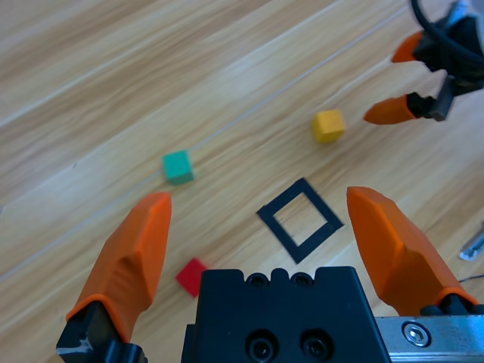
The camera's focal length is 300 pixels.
Q1. Once the picture is rotated 180 degrees, which would have the larger top-origin y pixel value, the green cube at (177, 165) or the red cube at (189, 277)?
A1. the green cube

Q2. After rotating the image 360 degrees, is the green cube at (177, 165) on the right or left of the yellow cube at (328, 125)?
A2. left

Q3. Zoomed in at the bottom of this image and scrolling up, which of the yellow cube at (328, 125) or the red cube at (189, 277) comes into view first?
A3. the red cube

Q4. With left and right reversed by mistake, which of the green cube at (177, 165) or the yellow cube at (328, 125) would be picked as 'the one on the right'?
A4. the green cube

